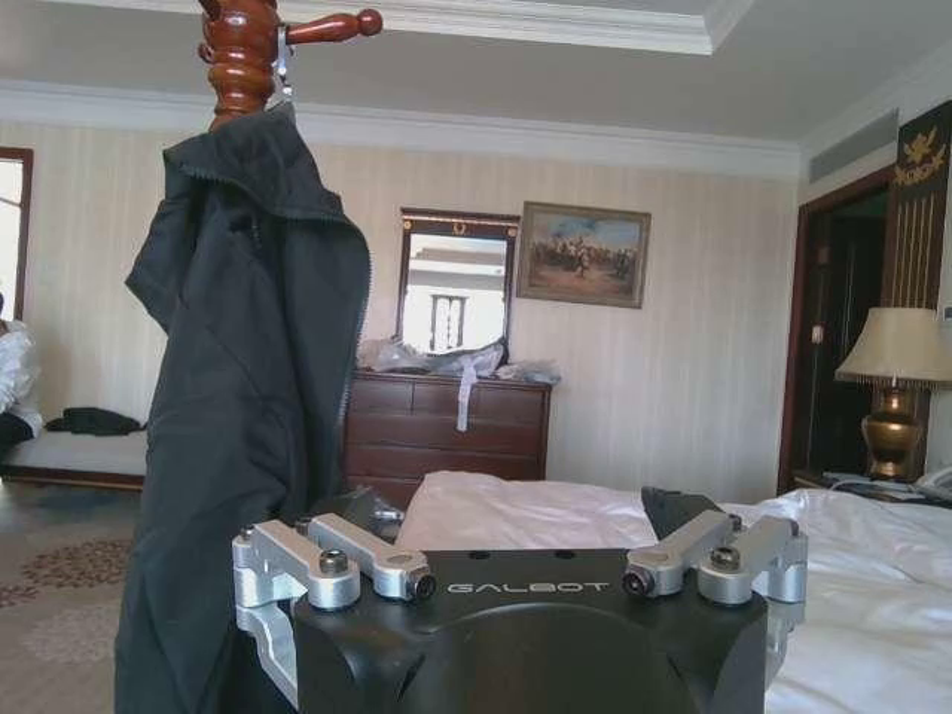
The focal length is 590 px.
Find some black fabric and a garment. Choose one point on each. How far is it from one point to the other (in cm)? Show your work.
Black fabric: pixel (81, 420), depth ≈ 350.2 cm
Garment: pixel (18, 350), depth ≈ 291.1 cm
Gap in the image plane ≈ 41.7 cm
Depth gap = 350.2 − 291.1 = 59.1 cm
Distance = √(gap in the image plane² + depth gap²) = √(41.7² + 59.1²) = 72.3 cm
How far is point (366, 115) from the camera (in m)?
3.720
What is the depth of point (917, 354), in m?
2.336
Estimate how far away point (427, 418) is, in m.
3.267
